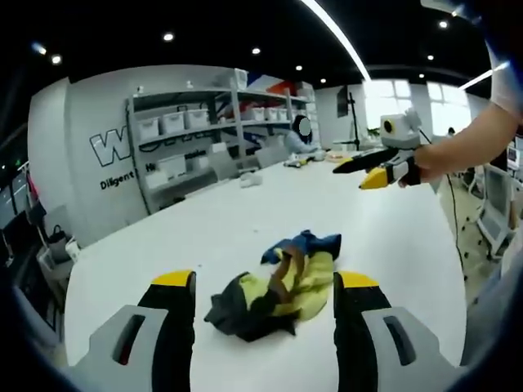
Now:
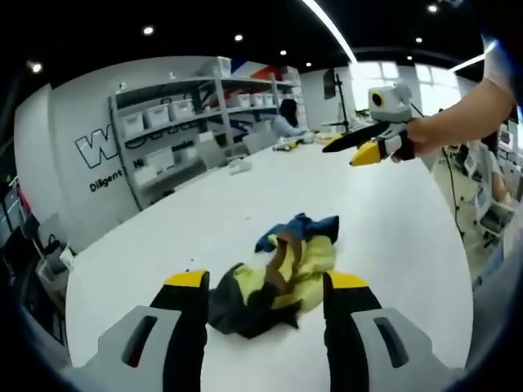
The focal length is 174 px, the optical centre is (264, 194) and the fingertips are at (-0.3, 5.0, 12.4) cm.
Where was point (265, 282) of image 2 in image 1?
[268, 290]
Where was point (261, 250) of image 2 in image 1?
[266, 261]
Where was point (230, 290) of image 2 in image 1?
[235, 295]
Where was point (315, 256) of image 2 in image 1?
[317, 271]
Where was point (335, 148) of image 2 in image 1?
[345, 169]
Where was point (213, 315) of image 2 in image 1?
[217, 317]
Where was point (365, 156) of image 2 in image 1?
[374, 180]
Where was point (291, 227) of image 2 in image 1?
[296, 242]
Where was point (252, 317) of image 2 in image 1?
[253, 321]
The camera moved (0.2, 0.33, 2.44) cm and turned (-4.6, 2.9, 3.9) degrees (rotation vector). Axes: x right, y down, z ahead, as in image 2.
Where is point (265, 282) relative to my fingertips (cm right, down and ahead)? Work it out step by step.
Same point in image 1: (268, 290)
Lens distortion: too large to triangulate
Depth by eye ≈ 17.3 cm
Right of the camera ≈ 0.1 cm
Down from the camera ≈ 9.6 cm
Offset = (right, down, depth) − fingertips = (0.1, 9.6, 17.3) − (-0.3, 5.0, 12.4) = (0.4, 4.6, 4.9) cm
Between the fingers? no
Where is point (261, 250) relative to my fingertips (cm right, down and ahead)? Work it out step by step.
Same point in image 1: (266, 261)
Lens distortion: small
With the camera's turn undone = (266, 261) rotated by (4.6, -2.9, -3.9) degrees = (261, 245)
Parallax in y = 245 − 250 = -5 px, too small to triangulate
Depth by eye ≈ 36.3 cm
Right of the camera ≈ -0.8 cm
Down from the camera ≈ 12.0 cm
Offset = (right, down, depth) − fingertips = (-0.8, 12.0, 36.3) − (-0.3, 5.0, 12.4) = (-0.5, 7.0, 23.9) cm
Between the fingers? no
